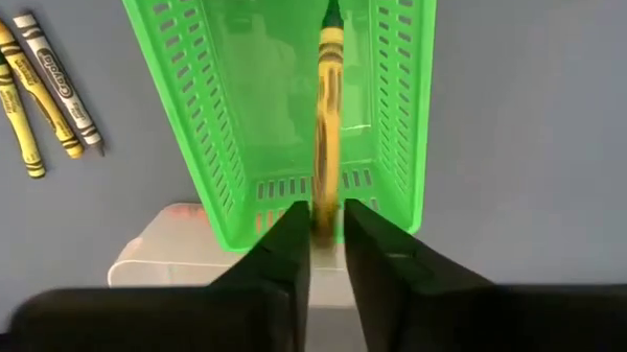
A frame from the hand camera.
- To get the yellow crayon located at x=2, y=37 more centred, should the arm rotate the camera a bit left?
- Yes.
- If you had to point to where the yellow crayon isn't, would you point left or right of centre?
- Right.
